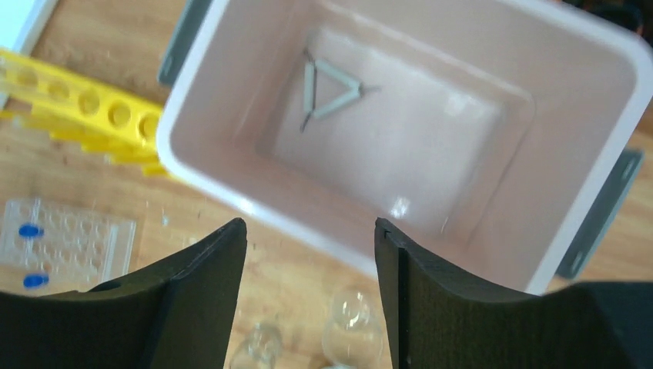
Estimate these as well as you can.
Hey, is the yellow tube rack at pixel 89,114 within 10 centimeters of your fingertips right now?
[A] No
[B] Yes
[A]
